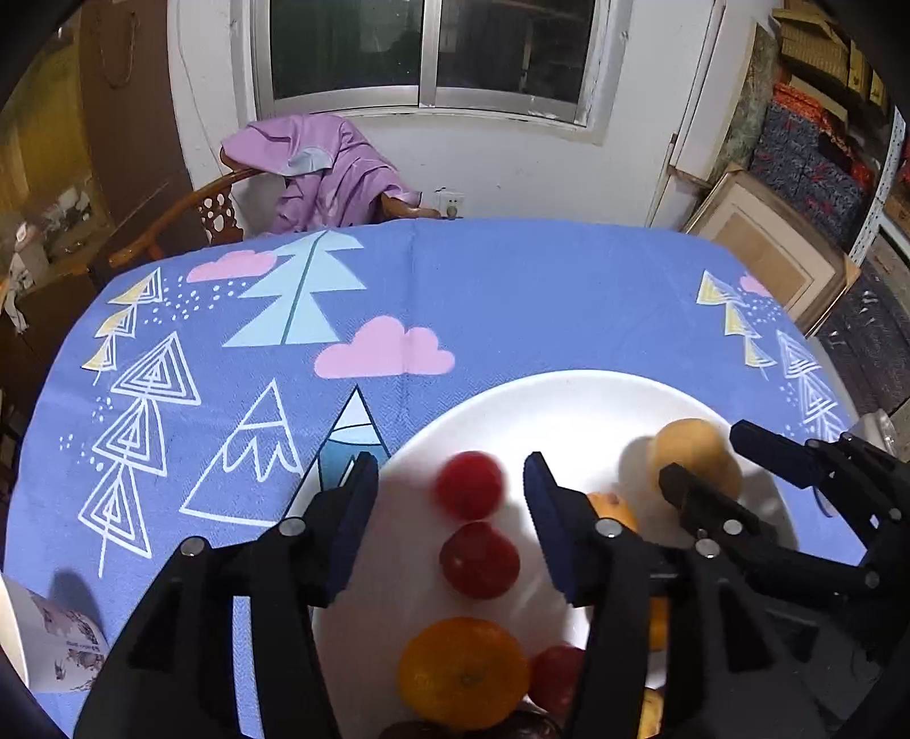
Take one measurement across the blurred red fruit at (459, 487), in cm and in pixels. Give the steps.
Real size: about 3.1 cm
Edges: (433, 493), (504, 479)
Size in the image = sqrt((504 - 433)^2 + (493 - 479)^2) = 72 px
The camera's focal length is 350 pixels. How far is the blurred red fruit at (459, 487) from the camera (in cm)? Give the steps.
Distance from the camera = focal length * real size / size in the image = 350 * 3.1 / 72 = 15.1 cm
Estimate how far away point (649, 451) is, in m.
0.170
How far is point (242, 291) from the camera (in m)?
0.243
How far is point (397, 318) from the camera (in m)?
0.231
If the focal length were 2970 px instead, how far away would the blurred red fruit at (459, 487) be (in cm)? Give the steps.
Distance from the camera = focal length * real size / size in the image = 2970 * 3.1 / 72 = 127.9 cm
